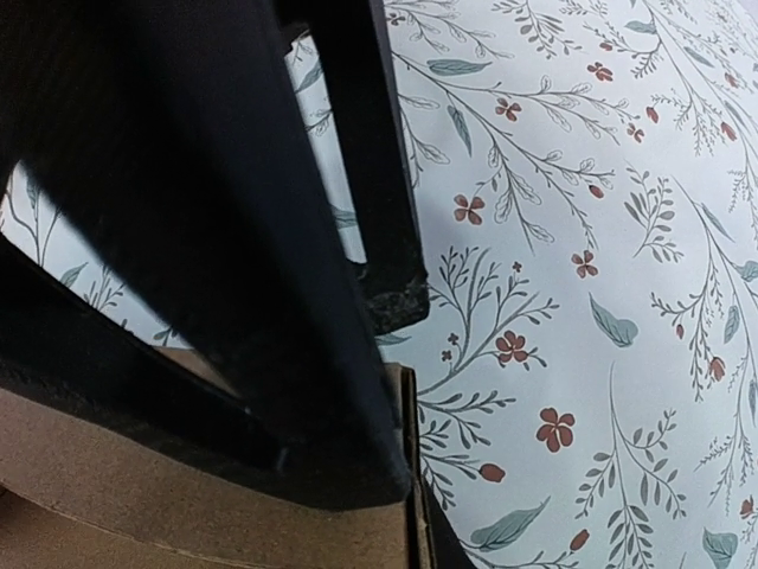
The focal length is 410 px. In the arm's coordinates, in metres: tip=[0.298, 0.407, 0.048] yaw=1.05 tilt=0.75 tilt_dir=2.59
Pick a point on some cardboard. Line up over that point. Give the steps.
Cardboard: at (72, 467)
Spot straight below the gripper: (385, 490)
Offset right in the image ≈ -0.056 m
Offset up in the image ≈ 0.007 m
Image right, in the arm's axes = (cos(yaw), sin(yaw)) = (cos(1.05), sin(1.05)) = (0.498, 0.867)
Image up, in the arm's axes = (-sin(yaw), cos(yaw)) = (-0.867, 0.498)
Move = offset right × image right + offset up × image up = -0.056 × (0.498, 0.867) + 0.007 × (-0.867, 0.498) = (-0.034, -0.045) m
New position = tip + move = (0.298, 0.407) + (-0.034, -0.045) = (0.264, 0.362) m
Distance to move = √((-0.034)² + (-0.045)²) = 0.056 m
Lined up already (within 0.02 m)? 0.056 ≥ 0.02, so no
